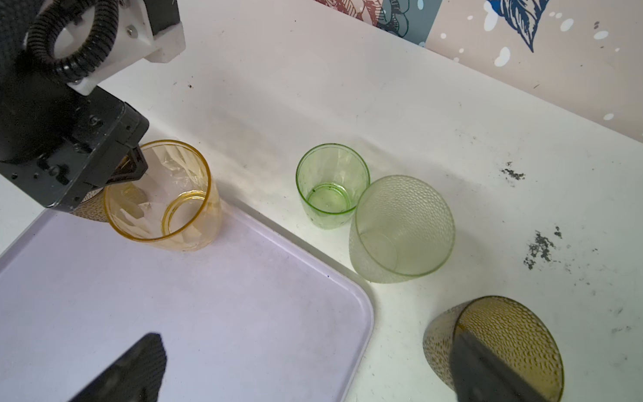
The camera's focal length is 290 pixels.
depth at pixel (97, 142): 15.4 centimeters
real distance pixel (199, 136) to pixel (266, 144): 9.3 centimeters
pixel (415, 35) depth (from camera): 47.2 centimeters
